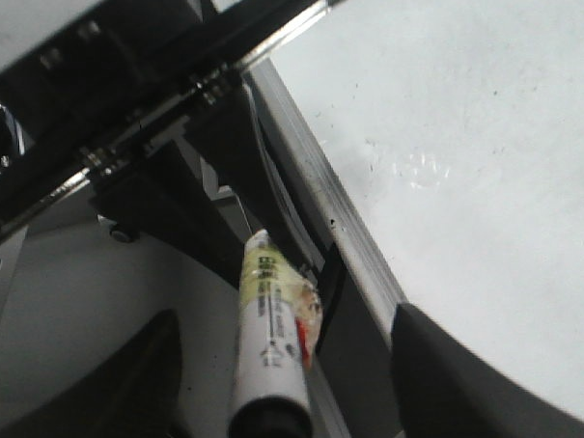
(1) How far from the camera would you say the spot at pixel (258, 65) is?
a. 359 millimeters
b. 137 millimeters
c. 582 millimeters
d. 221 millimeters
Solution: a
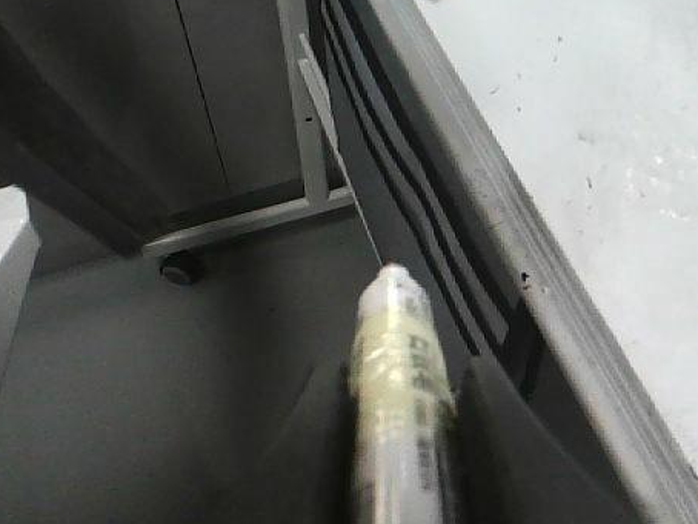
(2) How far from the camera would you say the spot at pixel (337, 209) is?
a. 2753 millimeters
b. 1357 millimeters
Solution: b
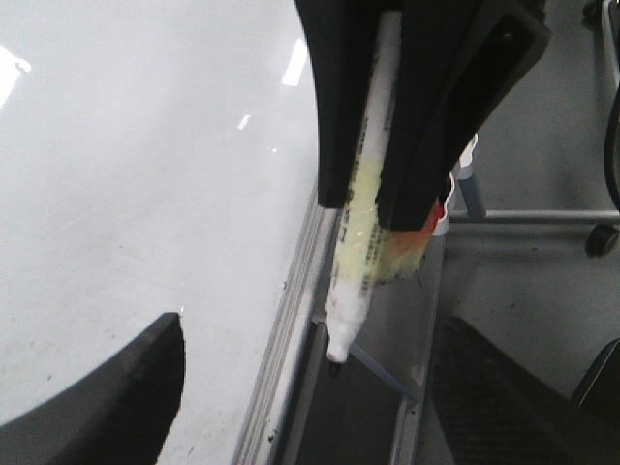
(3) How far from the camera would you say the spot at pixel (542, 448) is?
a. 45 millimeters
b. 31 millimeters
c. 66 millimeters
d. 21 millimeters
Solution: c
